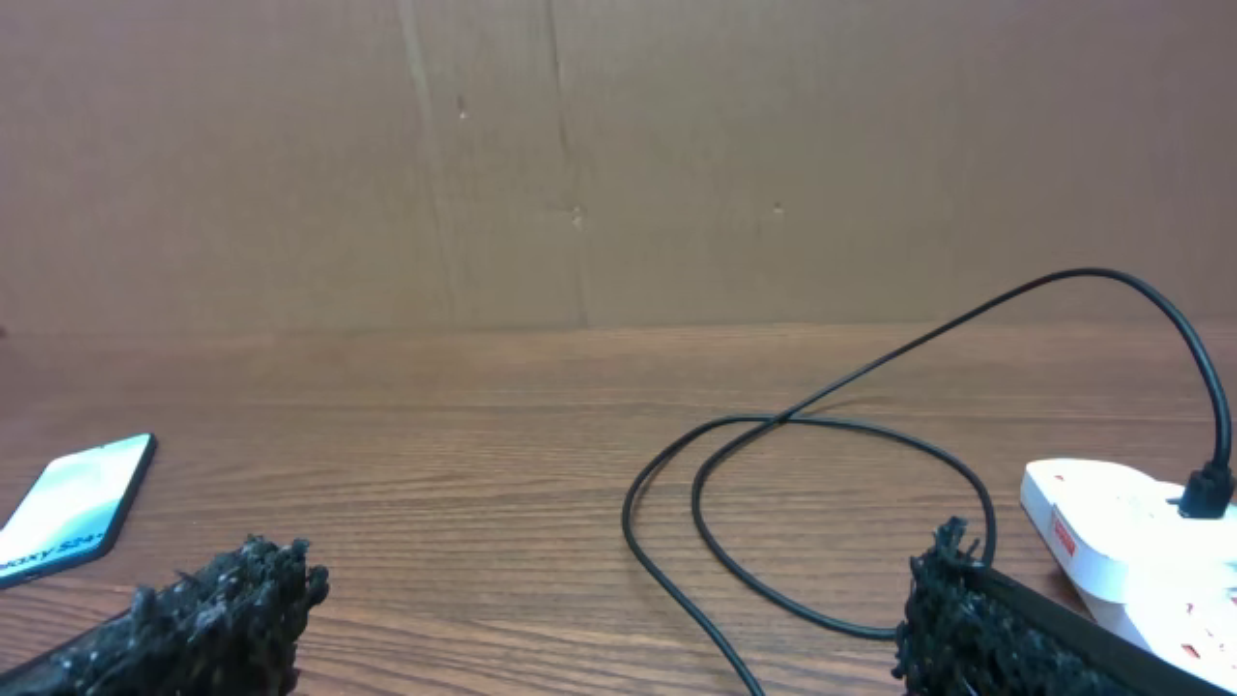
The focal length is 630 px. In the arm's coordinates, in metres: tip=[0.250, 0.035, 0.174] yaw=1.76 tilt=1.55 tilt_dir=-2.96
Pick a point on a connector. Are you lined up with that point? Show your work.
Connector: at (1208, 490)
Spot straight below the gripper: below the picture
Offset right in the picture ~ 0.235 m
Offset up in the picture ~ 0.135 m
Picture right, in the arm's axes = (cos(yaw), sin(yaw)) = (cos(1.76), sin(1.76)) = (-0.188, 0.982)
Picture up, in the arm's axes = (-sin(yaw), cos(yaw)) = (-0.982, -0.188)
Move = offset right * picture right + offset up * picture up = 0.235 * (-0.188, 0.982) + 0.135 * (-0.982, -0.188) = (-0.177, 0.205) m
Goal = tip + move = (0.250, 0.035) + (-0.177, 0.205) = (0.073, 0.240) m
Distance to move = sqrt((-0.177)**2 + 0.205**2) = 0.271 m
Lined up (within 0.02 m)? 0.271 >= 0.02, so no
